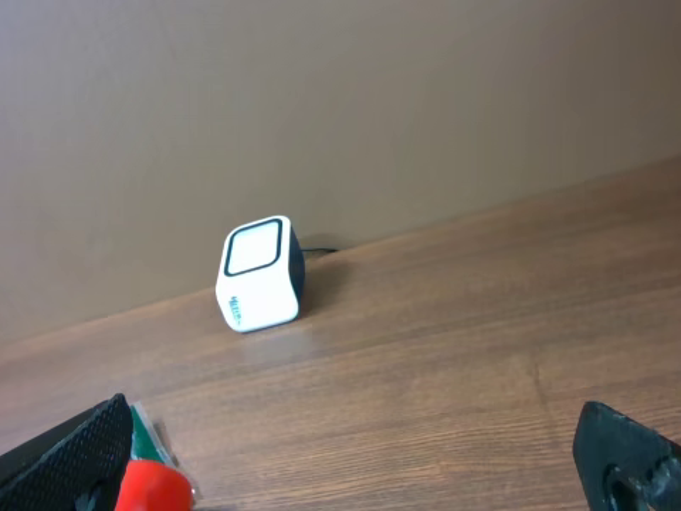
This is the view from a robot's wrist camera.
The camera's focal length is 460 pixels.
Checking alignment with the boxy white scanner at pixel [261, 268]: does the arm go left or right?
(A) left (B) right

A

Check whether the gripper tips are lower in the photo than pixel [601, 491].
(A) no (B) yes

A

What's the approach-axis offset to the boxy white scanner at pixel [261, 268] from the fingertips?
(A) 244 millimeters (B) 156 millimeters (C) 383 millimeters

C

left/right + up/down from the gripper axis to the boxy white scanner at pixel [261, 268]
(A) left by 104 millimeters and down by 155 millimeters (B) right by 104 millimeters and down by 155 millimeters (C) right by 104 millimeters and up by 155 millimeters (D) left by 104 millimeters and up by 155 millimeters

A

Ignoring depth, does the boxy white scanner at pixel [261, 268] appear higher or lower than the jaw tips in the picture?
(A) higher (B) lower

A

